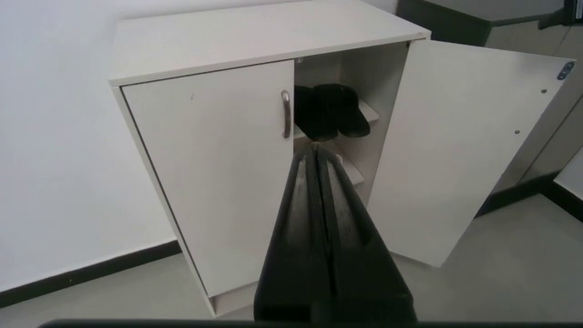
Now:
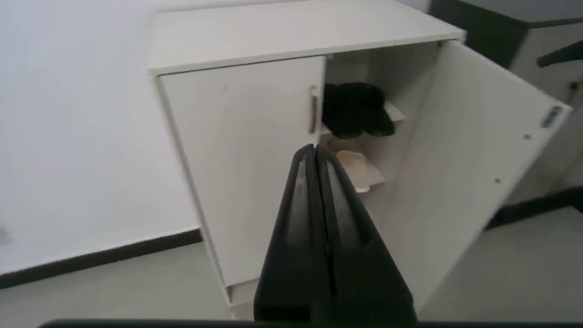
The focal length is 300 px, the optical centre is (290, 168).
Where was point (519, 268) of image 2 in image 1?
[496, 257]
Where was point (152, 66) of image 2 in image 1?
[113, 77]
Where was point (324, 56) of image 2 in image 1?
[294, 60]
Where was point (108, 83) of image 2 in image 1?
[72, 94]
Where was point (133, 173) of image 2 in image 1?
[105, 187]
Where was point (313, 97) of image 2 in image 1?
[286, 102]
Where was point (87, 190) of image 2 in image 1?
[56, 208]
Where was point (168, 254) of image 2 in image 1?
[147, 268]
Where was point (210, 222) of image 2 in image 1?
[186, 233]
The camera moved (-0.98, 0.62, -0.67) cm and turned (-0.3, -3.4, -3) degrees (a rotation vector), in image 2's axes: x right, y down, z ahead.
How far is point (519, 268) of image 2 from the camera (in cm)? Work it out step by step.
Same point in image 1: (496, 257)
Lens distortion: small
Without the rotation = (496, 257) rotated by (0.3, 3.4, 3) degrees = (518, 271)
Shift in y = 271 - 268 = 3 px, too small to triangulate
Depth by eye ≈ 108.2 cm
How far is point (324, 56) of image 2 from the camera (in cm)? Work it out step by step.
Same point in image 1: (294, 60)
Lens distortion: small
Without the rotation = (294, 60) rotated by (0.3, 3.4, 3) degrees = (318, 59)
Shift in x = 318 - 324 = -6 px, too small to triangulate
Depth by eye ≈ 45.8 cm
